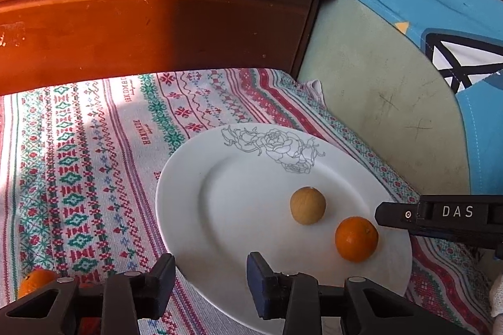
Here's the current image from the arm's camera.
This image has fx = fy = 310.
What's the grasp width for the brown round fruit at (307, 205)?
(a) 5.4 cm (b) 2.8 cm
b
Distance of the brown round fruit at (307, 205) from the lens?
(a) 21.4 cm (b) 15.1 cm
a
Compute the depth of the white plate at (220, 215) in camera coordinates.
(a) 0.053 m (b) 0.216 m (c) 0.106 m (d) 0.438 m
b
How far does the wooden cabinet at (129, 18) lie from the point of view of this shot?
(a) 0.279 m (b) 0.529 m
a
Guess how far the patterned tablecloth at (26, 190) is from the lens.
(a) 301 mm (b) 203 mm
b
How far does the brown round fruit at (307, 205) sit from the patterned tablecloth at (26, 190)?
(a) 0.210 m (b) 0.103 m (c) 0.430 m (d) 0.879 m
a
